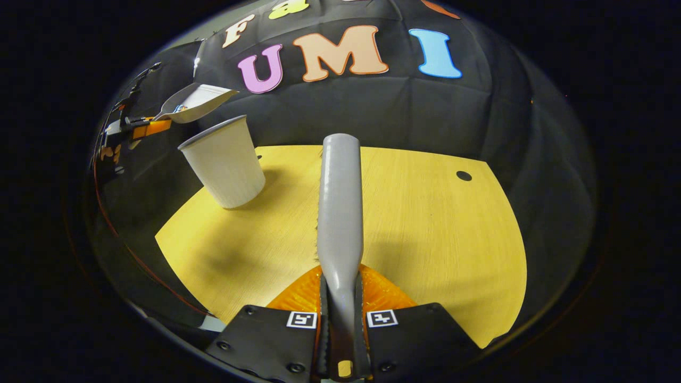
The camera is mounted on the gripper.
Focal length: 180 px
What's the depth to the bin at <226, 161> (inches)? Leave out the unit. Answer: 11.8
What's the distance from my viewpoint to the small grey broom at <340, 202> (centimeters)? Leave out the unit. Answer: 12.6
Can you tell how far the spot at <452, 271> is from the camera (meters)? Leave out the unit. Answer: 0.203
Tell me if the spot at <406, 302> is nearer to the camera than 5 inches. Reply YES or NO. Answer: YES
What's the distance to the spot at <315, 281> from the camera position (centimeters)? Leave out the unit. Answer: 11.0
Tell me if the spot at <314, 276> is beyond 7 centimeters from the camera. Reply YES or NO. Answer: YES
